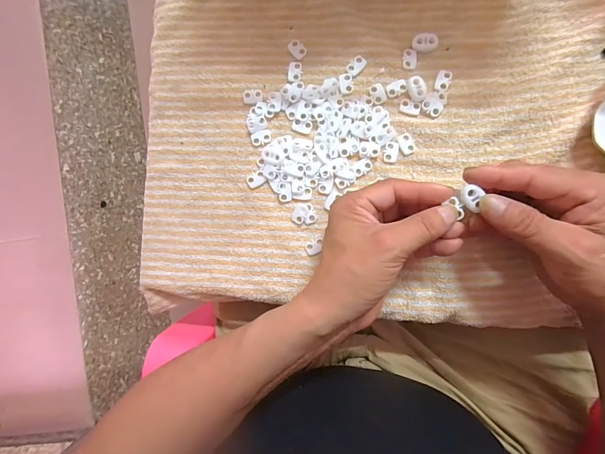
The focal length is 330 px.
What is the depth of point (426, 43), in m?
0.288
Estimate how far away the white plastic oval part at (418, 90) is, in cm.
29.1
